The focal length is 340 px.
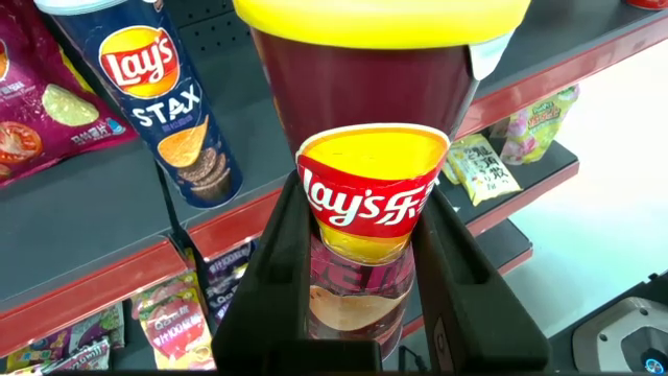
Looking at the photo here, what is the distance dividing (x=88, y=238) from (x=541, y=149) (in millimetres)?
940

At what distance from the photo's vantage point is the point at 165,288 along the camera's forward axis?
0.695 metres

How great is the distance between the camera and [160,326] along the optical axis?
64.9 cm

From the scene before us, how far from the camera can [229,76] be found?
483 mm

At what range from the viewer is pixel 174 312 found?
0.659 meters

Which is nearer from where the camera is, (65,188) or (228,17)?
(65,188)

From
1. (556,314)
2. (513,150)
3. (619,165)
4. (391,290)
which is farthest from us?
(619,165)

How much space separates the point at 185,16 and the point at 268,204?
0.325 metres

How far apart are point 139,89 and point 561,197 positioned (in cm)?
159.4

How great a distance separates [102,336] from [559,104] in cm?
109.6

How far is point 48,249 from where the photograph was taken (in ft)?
1.089

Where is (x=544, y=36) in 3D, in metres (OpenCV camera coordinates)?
(0.293, -0.222, 0.477)

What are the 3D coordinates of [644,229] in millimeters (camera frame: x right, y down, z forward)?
(1221, 137, 1350)

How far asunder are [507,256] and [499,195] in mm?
441

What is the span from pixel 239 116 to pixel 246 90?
0.179 ft

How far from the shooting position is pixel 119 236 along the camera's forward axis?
13.04 inches

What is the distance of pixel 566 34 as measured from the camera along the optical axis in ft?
1.558

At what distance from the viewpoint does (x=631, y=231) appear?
1.343m

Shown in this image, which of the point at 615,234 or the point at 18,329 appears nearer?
the point at 18,329

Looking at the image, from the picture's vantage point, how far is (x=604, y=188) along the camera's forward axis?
143.9 centimetres

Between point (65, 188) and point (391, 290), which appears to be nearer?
point (391, 290)

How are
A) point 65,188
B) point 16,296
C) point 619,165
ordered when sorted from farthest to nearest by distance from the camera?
point 619,165 → point 65,188 → point 16,296

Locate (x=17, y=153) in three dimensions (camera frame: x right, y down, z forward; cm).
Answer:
(-34.8, -4.5, 37.2)
